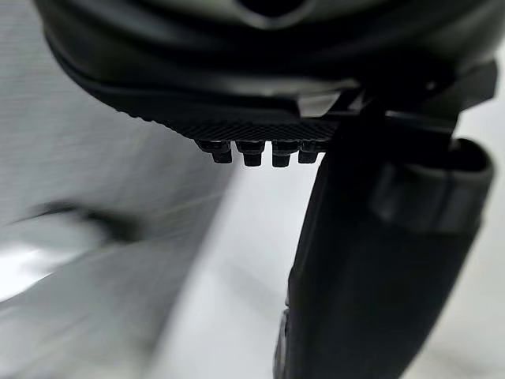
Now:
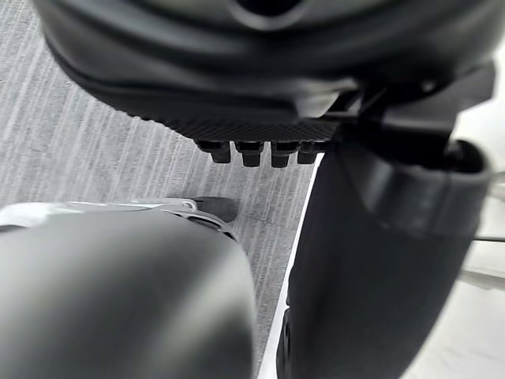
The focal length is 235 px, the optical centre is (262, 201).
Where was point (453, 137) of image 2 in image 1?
on the gripper
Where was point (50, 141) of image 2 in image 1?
out of view
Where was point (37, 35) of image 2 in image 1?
out of view
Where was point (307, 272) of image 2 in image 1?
on the gripper
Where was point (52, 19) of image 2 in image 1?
on the gripper
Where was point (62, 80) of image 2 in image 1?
out of view
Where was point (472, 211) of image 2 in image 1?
on the gripper
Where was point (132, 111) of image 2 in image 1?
on the gripper
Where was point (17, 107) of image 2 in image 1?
out of view
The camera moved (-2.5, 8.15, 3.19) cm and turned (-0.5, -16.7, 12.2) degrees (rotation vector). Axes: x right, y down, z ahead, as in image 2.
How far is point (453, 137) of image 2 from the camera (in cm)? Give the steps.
In image 1: it moves with the camera, so can't triangulate
Estimated depth: about 4.8 cm
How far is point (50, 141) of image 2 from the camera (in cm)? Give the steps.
In image 1: out of view, so can't triangulate
Estimated depth: about 58.1 cm
